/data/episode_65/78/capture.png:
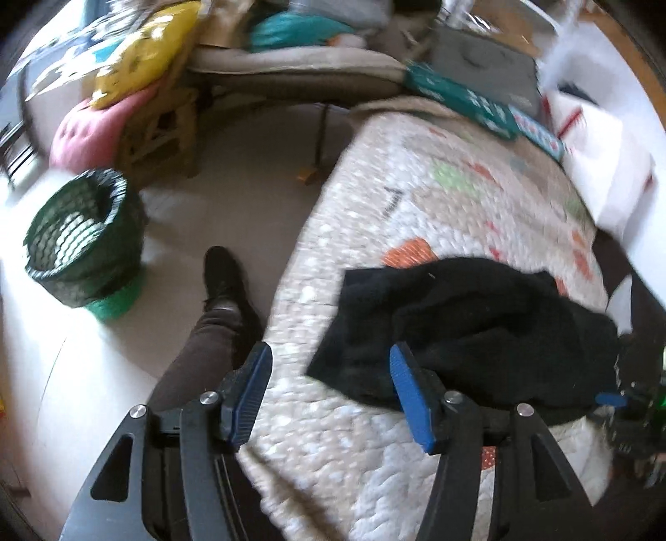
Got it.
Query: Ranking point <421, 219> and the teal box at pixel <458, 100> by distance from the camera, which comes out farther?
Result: teal box at pixel <458, 100>
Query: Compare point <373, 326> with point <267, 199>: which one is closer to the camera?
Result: point <373, 326>
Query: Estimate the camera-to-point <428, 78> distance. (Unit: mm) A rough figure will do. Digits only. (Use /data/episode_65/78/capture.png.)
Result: 448
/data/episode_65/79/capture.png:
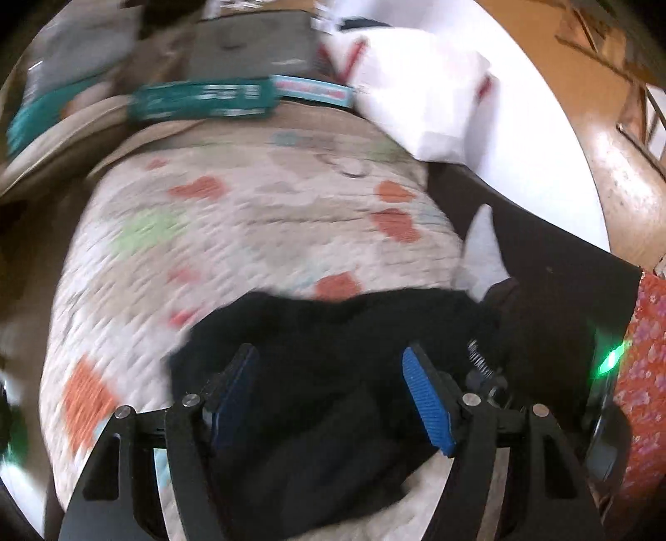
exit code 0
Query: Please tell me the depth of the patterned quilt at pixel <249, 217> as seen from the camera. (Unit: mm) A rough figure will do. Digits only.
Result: 332
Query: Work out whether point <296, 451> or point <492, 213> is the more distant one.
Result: point <492, 213>
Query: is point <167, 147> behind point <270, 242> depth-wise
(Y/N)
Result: Y
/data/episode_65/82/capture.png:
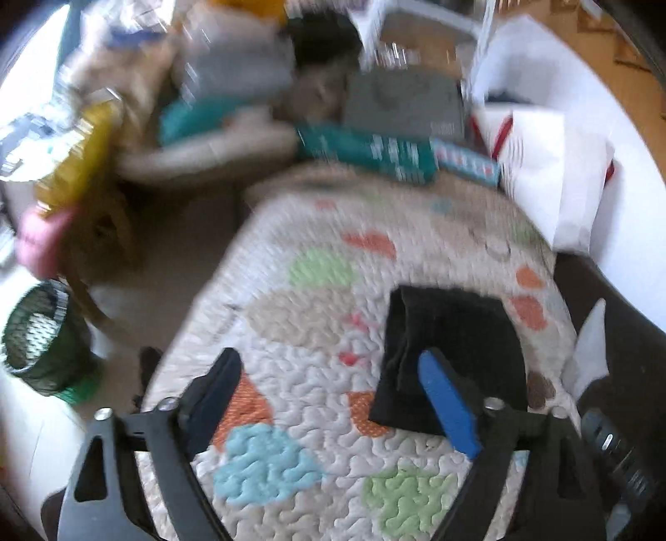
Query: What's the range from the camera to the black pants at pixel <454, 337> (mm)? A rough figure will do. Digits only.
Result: 259
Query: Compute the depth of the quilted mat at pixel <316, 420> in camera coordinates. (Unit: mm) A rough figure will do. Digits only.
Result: 218
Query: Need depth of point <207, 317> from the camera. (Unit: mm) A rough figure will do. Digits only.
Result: 305
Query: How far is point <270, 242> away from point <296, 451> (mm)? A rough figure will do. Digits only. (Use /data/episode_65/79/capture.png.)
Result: 245
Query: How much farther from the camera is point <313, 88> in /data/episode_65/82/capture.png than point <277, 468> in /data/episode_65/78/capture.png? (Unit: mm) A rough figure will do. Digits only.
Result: 580
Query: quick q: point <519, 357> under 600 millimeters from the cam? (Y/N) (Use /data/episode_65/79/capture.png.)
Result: Y
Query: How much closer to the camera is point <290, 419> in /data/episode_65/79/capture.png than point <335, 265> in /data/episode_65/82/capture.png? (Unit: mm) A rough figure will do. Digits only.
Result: 182
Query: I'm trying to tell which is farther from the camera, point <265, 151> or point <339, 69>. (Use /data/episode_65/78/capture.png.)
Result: point <265, 151>
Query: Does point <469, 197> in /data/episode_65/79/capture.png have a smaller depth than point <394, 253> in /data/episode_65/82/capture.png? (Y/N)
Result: N
